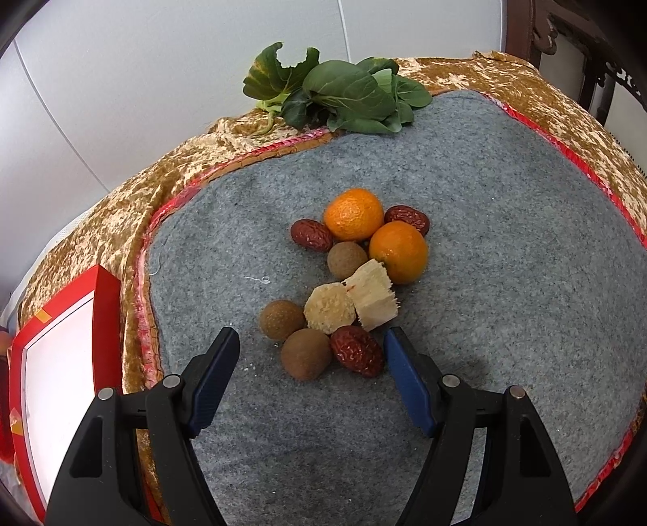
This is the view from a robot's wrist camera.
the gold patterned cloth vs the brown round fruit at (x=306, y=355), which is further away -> gold patterned cloth
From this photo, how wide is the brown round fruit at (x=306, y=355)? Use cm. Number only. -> 2.5
